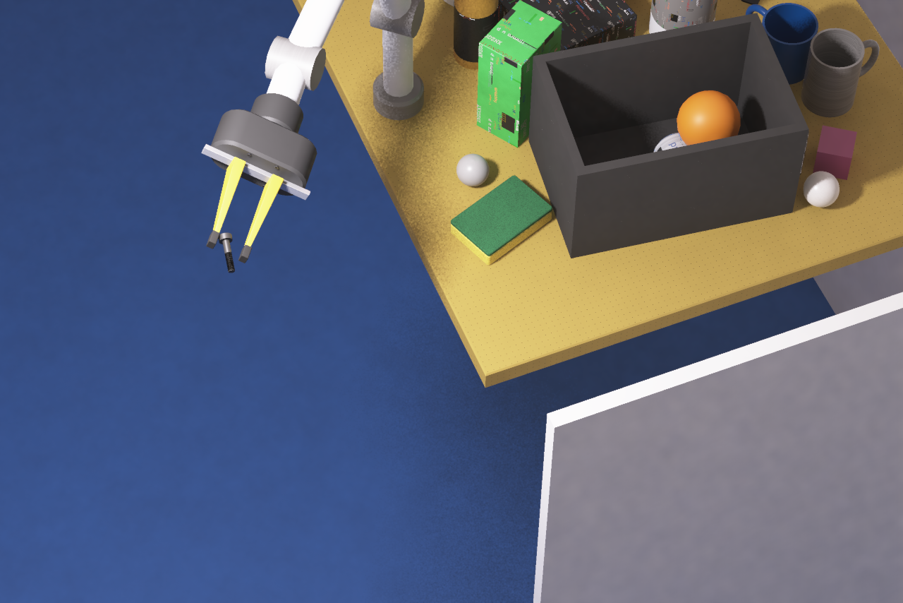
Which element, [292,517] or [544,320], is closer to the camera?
[544,320]

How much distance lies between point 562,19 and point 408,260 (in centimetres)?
106.2

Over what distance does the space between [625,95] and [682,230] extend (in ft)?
0.650

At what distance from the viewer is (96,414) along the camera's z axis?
4129mm

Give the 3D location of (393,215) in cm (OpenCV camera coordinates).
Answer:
(-10.3, -15.2, 437.7)

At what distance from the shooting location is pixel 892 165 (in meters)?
3.258

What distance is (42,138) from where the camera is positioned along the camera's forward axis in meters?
4.471

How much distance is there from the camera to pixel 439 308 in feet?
13.980

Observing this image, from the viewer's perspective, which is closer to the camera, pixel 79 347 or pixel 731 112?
pixel 731 112

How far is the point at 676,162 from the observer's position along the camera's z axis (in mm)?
3056

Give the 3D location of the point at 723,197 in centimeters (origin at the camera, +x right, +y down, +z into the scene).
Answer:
(34.6, -13.2, 314.2)

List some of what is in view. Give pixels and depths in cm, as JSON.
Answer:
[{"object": "cube", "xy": [835, 152], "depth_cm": 321.1}, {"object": "box", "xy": [512, 70], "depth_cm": 315.3}]

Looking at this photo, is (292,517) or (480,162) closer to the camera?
(480,162)

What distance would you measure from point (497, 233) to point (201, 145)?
1420mm

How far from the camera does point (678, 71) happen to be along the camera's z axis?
3.219 meters

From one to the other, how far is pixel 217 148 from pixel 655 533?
2.488 ft

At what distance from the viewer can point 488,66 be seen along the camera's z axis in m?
3.180

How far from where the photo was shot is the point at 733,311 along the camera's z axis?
426.3 cm
